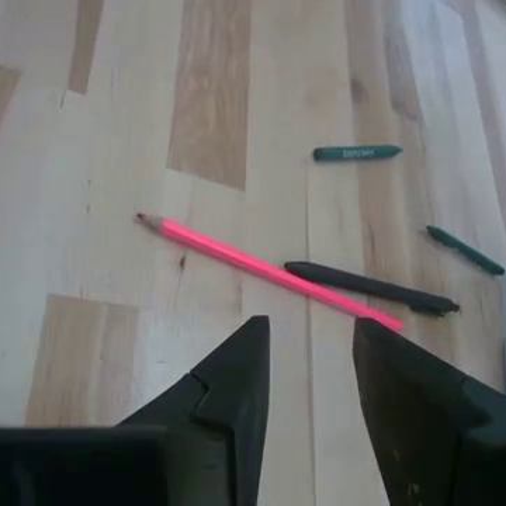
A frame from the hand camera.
Right or left: which way to slide the gripper toward the pink pencil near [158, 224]?

Left

Could you work out how far sideways the hand needs to shift to line up with the teal crayon near [335, 153], in millimeters?

32 millimeters right

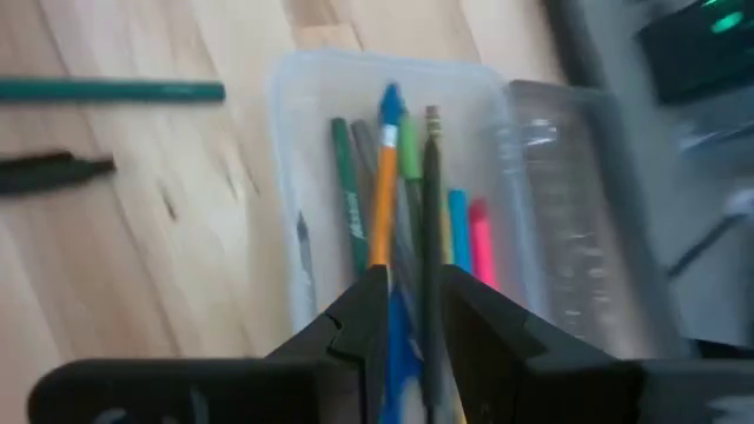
Right or left: which way to slide the gripper toward the pink pencil?

Right

Could you work out how far sideways the hand needs to shift to line up with the green pen near [349, 184], in millimeters?

25 millimeters left

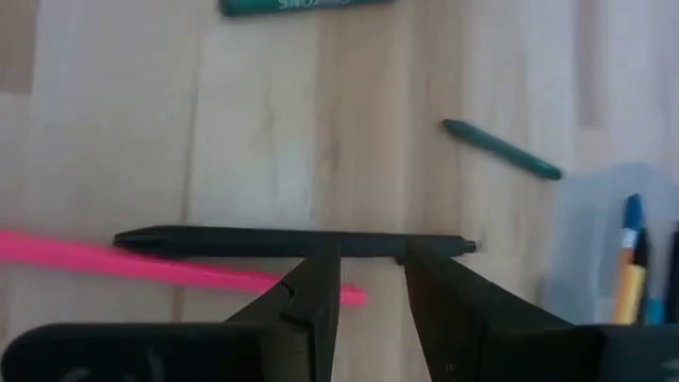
Right or left: which way to slide the gripper toward the teal crayon near [463, 131]?

Right

Could you work out how far sideways the hand needs to shift to line up with the pink pencil, in millimeters?

97 millimeters left

